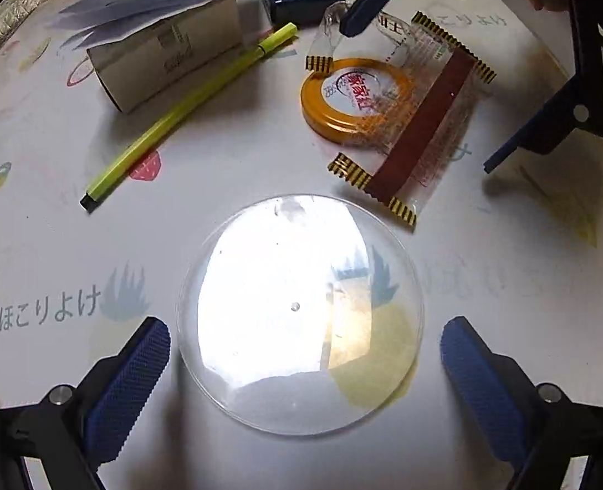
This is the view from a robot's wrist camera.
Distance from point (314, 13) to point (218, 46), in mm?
~66 mm.
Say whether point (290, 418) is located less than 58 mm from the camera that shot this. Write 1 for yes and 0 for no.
0
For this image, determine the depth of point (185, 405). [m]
~0.112 m.
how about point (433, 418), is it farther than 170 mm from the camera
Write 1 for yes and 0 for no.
0
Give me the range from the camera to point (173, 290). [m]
~0.130 m.
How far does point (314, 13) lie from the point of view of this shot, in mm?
~185 mm.
